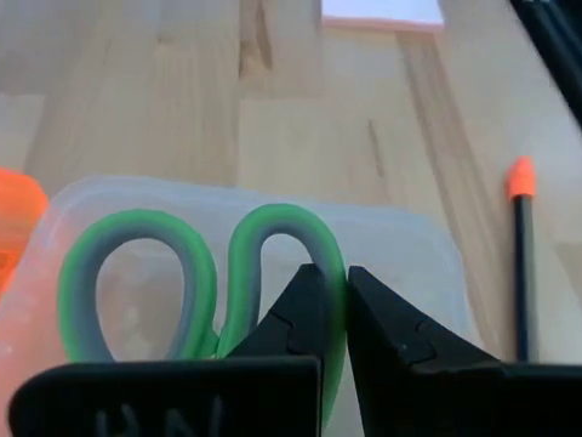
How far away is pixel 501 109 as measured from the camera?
21.7 cm

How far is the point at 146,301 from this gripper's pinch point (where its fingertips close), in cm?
7.5

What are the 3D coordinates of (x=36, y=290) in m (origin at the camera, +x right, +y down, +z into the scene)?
(-0.089, 0.025, 0.139)

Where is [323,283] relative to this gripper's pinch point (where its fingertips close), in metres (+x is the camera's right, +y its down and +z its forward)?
(-0.005, -0.005, -0.015)

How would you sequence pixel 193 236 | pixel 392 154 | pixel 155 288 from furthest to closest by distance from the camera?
1. pixel 392 154
2. pixel 155 288
3. pixel 193 236

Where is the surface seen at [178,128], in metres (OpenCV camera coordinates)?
(-0.055, -0.044, 0.194)

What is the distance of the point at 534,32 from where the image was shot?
25.8 cm

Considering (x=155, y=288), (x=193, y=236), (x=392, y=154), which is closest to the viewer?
(x=193, y=236)

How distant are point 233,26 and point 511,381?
9.84 inches

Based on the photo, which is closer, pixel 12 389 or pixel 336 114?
pixel 12 389

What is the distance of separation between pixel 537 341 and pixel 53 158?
0.720 feet

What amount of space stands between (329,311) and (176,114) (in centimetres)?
14.9

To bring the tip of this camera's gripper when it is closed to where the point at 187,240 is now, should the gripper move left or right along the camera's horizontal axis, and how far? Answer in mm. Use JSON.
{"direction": "left", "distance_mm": 40}

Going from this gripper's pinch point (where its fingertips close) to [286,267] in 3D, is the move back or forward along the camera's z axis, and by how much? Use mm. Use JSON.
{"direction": "forward", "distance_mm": 48}

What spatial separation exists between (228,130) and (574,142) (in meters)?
0.185

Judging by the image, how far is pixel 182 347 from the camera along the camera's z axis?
98mm

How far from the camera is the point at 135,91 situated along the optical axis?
206 millimetres

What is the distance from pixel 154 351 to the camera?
0.442 feet

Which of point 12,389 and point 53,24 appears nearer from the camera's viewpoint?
point 12,389

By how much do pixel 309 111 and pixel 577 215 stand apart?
14.0cm

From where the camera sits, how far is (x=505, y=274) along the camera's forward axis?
16.3cm

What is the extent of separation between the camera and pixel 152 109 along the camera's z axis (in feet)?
0.655

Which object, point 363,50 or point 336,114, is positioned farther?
point 363,50

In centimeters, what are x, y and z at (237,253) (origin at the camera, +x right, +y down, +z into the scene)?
(-1.4, 0.9, 10.3)

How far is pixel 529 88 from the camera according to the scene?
22.9cm

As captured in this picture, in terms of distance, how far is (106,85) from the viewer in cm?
20.6
